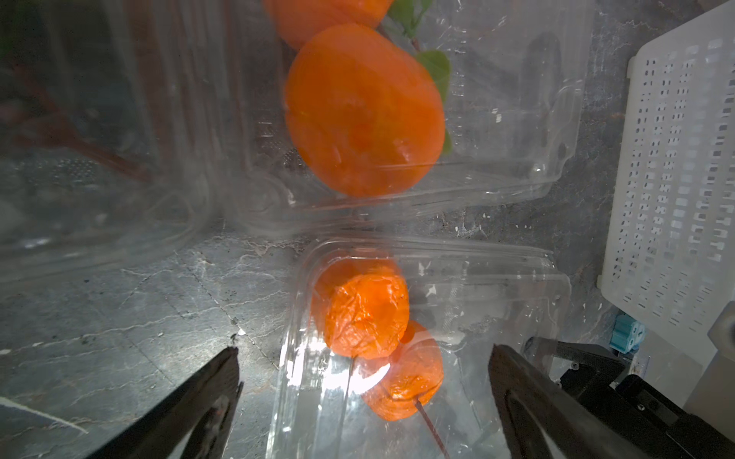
1. Is it more than 8 centimeters from the camera to the point at (165, 192)? (yes/no)
Yes.
2. More than 20 centimeters between the camera and the point at (264, 246)? (yes/no)
No.
3. I need to know if the point at (392, 317) is closer than 7 centimeters to the camera. (yes/no)
No.
4. Ranking the point at (406, 222) and the point at (236, 106) by distance from the camera, which comes out farther?
Of the point at (406, 222) and the point at (236, 106), the more distant from the viewpoint is the point at (406, 222).
5. the point at (83, 412) vs the point at (463, 73), which is further away
For the point at (83, 412) versus the point at (463, 73), the deeper object is the point at (463, 73).
